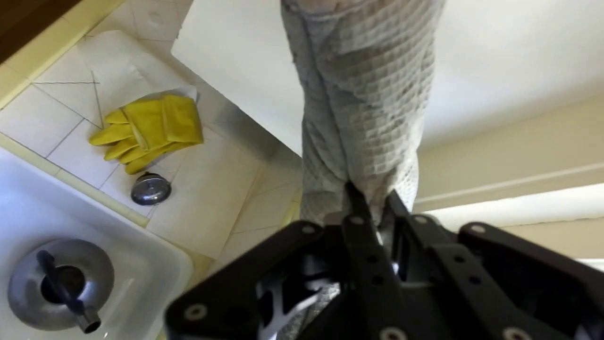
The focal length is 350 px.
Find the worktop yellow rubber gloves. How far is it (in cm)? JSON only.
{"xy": [163, 125], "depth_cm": 77.4}
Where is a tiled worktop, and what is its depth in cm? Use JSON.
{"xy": [33, 114], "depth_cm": 67.0}
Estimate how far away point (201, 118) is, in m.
0.859
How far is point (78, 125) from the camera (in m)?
0.708
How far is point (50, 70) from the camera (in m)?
0.685
